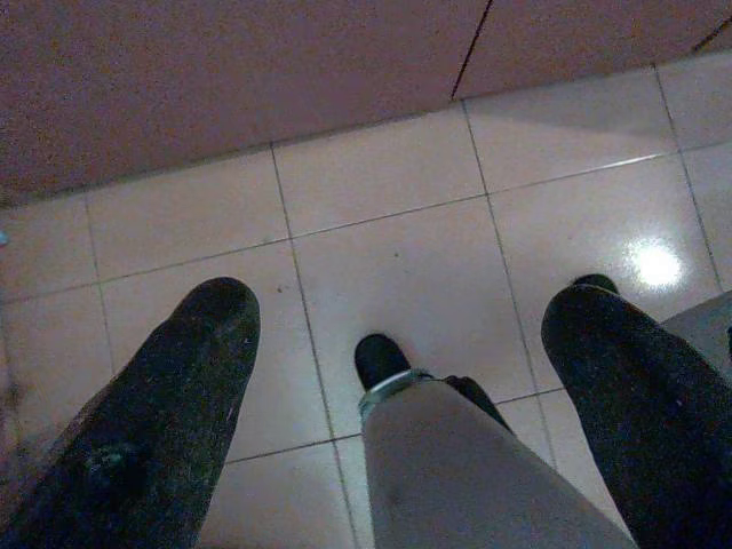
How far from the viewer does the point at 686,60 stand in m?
0.657

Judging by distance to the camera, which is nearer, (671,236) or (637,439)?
(637,439)

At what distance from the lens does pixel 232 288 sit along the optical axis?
96 millimetres

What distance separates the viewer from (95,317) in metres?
0.658

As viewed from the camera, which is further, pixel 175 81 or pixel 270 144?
pixel 270 144

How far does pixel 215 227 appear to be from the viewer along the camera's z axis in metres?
0.662

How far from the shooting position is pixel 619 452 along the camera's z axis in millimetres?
76

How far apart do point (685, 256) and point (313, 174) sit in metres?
0.547

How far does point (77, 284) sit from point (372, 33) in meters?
0.539

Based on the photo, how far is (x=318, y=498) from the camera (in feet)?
2.081

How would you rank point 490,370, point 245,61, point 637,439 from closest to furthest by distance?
1. point 637,439
2. point 245,61
3. point 490,370

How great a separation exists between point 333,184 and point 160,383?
0.616 meters

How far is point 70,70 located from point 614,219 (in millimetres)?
674

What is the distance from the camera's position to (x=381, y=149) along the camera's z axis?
2.181 ft

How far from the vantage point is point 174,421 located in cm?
6.1

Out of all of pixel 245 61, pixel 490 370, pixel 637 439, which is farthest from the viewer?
pixel 490 370

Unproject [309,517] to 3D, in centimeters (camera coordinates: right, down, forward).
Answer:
(-8.3, 34.5, 63.3)

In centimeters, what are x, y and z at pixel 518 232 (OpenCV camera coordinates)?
(21.4, -5.3, 65.8)

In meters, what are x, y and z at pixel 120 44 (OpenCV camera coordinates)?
(-0.208, -0.188, 0.382)

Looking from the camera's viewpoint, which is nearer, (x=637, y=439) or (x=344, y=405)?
(x=637, y=439)

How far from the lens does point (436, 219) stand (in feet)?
2.168

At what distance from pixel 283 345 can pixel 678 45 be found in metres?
0.690

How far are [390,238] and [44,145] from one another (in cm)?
43.0
